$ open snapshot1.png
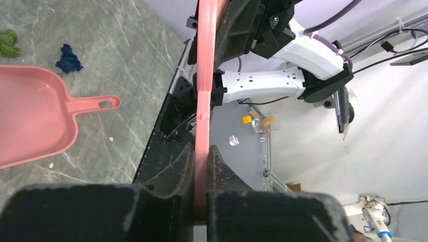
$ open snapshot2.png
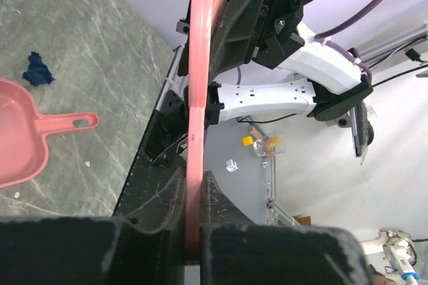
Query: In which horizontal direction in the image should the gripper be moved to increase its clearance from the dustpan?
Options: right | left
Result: right
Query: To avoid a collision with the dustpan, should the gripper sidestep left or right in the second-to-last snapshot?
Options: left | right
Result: right
